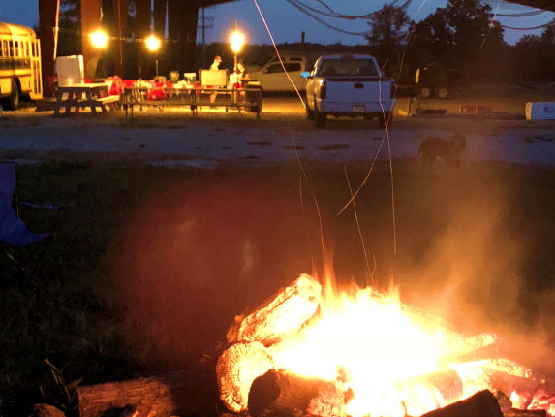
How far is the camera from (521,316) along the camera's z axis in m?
4.33

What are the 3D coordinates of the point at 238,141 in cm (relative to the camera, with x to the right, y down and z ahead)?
(-69, -120, 1189)

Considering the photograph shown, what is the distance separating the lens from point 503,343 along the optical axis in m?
3.78

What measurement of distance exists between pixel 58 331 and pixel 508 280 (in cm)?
309

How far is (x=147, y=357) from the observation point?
3759 millimetres

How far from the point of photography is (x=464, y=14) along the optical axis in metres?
23.3

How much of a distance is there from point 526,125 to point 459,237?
10453mm

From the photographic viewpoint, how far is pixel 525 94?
26.5 metres

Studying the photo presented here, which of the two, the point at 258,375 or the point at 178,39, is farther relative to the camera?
the point at 178,39

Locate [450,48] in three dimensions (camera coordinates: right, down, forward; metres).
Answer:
(6.64, -6.14, 25.40)

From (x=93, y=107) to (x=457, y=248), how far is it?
13.3m

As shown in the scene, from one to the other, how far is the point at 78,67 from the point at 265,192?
1293 cm

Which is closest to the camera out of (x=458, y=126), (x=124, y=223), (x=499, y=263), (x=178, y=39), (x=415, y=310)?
(x=415, y=310)

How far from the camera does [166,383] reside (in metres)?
3.32

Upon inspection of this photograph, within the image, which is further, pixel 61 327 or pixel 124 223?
pixel 124 223

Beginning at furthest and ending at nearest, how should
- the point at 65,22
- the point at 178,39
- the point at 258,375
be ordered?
the point at 65,22, the point at 178,39, the point at 258,375

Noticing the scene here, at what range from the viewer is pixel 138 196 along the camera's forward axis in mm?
7124

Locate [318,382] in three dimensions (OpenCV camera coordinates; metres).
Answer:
(0.19, 0.79, 3.13)

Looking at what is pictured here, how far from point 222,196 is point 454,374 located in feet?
14.1

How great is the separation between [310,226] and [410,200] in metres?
1.42

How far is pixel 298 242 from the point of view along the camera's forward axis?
5.73 meters

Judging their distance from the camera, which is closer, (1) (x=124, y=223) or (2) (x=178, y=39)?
(1) (x=124, y=223)

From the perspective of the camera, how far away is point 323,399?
10.2ft
